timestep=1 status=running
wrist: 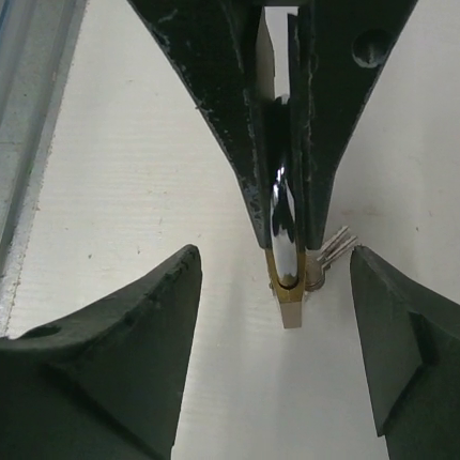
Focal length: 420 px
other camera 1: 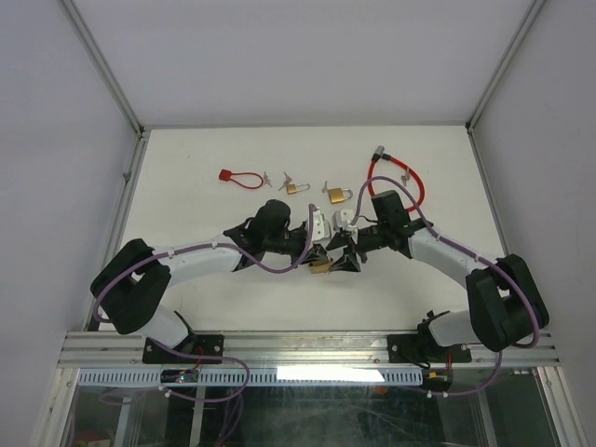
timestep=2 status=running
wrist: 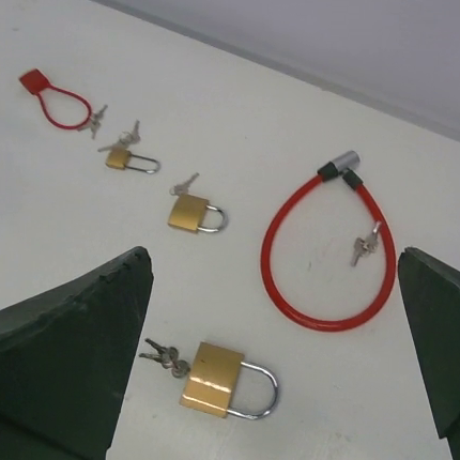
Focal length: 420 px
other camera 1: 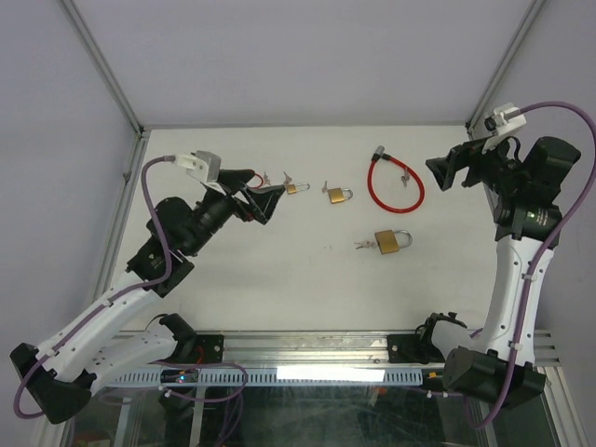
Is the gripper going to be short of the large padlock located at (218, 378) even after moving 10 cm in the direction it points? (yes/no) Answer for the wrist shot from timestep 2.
No.

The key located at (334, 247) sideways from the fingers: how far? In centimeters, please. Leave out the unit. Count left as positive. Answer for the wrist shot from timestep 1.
-3.2

